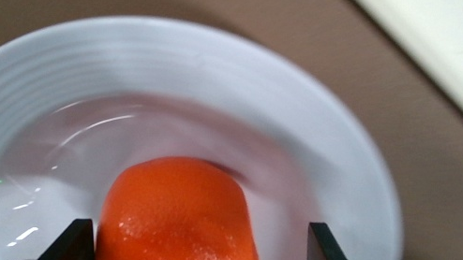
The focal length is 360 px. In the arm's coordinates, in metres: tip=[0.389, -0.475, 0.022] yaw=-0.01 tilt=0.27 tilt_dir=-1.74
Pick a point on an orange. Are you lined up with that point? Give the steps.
Orange: pixel (177, 242)
Where the gripper would land: (201, 242)
Offset right in the picture: about -0.004 m
Offset up in the picture: about 0.026 m
Picture right, in the arm's axes = (cos(yaw), sin(yaw)) = (cos(-0.01), sin(-0.01)) = (1.000, -0.010)
Picture up, in the arm's axes = (-sin(yaw), cos(yaw)) = (0.010, 1.000)
Move = offset right * picture right + offset up * picture up = -0.004 * (1.000, -0.010) + 0.026 * (0.010, 1.000) = (-0.004, 0.026) m
Target = tip + move = (0.389, -0.475) + (-0.004, 0.026) = (0.385, -0.449) m
Length of the move = sqrt((-0.004)^2 + 0.026^2) = 0.026 m
Lined up (within 0.02 m)? 0.026 >= 0.02, so no
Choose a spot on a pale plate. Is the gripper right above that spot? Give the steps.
Pale plate: pixel (156, 64)
Where the gripper would land: (201, 242)
Offset right in the picture: about -0.013 m
Offset up in the picture: about 0.084 m
Picture right, in the arm's axes = (cos(yaw), sin(yaw)) = (cos(-0.01), sin(-0.01)) = (1.000, -0.010)
Picture up, in the arm's axes = (-sin(yaw), cos(yaw)) = (0.010, 1.000)
Move = offset right * picture right + offset up * picture up = -0.013 * (1.000, -0.010) + 0.084 * (0.010, 1.000) = (-0.012, 0.084) m
Target = tip + move = (0.389, -0.475) + (-0.012, 0.084) = (0.377, -0.391) m
Length of the move = sqrt((-0.012)^2 + 0.084^2) = 0.085 m
Lined up (within 0.02 m)? 0.085 >= 0.02, so no
